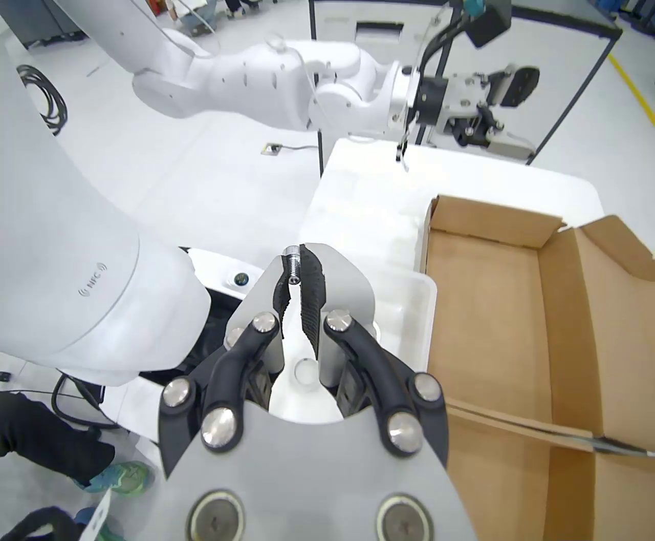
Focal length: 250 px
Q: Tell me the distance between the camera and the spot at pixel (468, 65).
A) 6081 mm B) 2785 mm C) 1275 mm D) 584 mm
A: D)
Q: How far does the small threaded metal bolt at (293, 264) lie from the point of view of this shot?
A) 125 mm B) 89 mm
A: A)
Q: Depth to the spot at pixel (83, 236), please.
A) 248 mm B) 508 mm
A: A)
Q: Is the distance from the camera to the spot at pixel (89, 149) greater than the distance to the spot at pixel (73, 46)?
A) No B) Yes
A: A)
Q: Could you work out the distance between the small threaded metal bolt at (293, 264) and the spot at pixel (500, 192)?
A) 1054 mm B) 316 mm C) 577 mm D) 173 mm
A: C)
